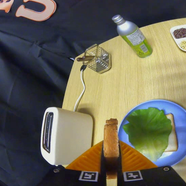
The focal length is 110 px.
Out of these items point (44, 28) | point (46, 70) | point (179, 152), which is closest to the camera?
point (179, 152)

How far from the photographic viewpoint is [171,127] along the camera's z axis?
0.659ft

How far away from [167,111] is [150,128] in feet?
0.218

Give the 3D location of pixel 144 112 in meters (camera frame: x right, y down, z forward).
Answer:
(0.135, 0.059, 0.265)

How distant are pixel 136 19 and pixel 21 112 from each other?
3.480 feet

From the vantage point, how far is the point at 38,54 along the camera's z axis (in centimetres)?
86.8

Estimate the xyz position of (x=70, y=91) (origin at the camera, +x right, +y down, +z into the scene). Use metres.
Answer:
(-0.132, -0.007, 0.652)

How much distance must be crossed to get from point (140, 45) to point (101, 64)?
0.612ft

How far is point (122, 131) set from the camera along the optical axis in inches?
11.49

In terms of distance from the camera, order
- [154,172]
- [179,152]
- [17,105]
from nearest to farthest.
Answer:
[154,172] < [179,152] < [17,105]

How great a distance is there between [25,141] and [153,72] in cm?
98.7

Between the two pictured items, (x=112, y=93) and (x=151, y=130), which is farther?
(x=112, y=93)

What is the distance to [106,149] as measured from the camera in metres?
0.102

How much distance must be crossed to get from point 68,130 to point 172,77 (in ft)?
1.196

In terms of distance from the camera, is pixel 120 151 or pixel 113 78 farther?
pixel 113 78

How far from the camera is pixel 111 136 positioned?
4.49 inches

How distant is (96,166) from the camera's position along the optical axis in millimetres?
80

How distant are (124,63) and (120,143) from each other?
380 millimetres

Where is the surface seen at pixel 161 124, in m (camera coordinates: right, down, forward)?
(0.159, 0.087, 0.218)

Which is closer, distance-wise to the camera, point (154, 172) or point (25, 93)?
point (154, 172)

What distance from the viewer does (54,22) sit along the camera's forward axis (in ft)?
1.908

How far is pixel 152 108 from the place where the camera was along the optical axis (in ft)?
0.836

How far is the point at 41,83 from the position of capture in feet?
3.118
